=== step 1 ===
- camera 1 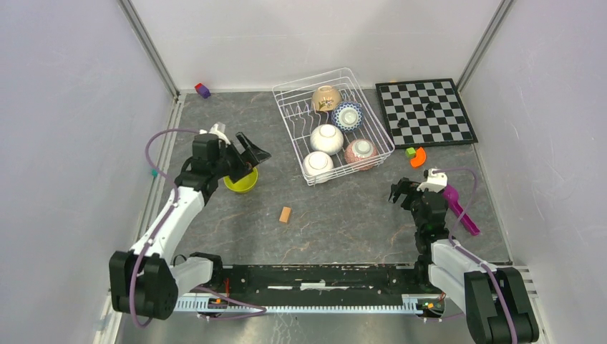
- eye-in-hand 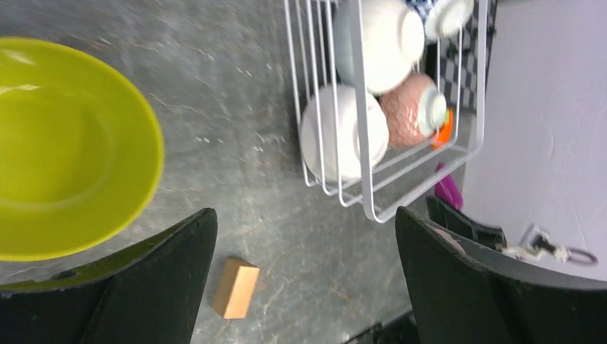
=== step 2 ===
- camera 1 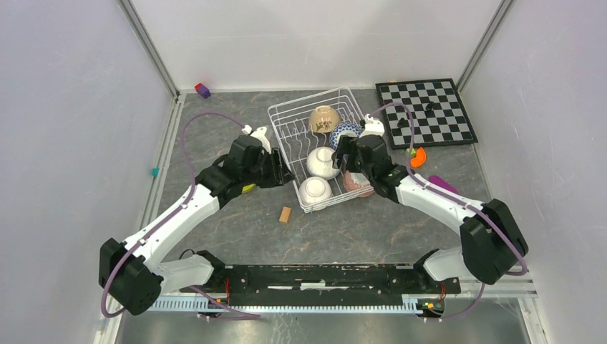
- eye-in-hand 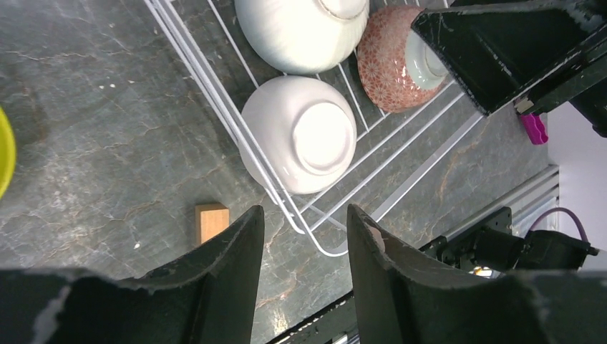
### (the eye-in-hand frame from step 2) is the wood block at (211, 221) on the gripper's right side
no

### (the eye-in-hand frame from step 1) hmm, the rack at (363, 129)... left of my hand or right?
right

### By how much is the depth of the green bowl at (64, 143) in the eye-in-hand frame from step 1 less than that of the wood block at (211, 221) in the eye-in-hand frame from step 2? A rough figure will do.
7 cm

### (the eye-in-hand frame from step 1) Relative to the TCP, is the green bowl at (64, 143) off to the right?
no

